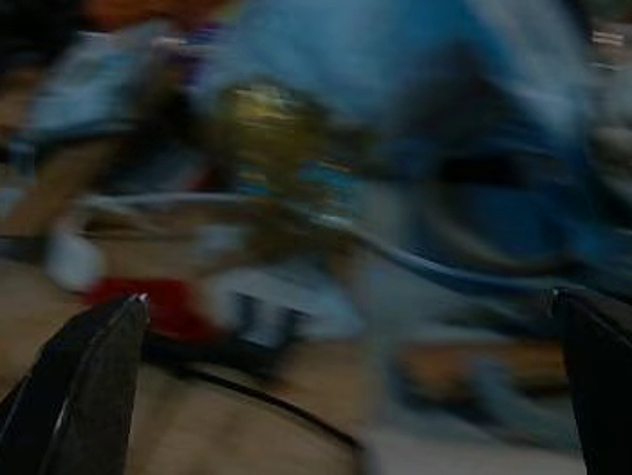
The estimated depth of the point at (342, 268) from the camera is 31.5 cm.
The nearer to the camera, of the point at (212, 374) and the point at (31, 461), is the point at (31, 461).
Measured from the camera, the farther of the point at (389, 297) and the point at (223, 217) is the point at (223, 217).
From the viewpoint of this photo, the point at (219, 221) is 34.6 cm away.
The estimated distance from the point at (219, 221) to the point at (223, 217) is 0.3 cm.
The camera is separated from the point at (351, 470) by 23.2 cm.
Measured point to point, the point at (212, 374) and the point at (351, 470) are 6.6 cm apart.
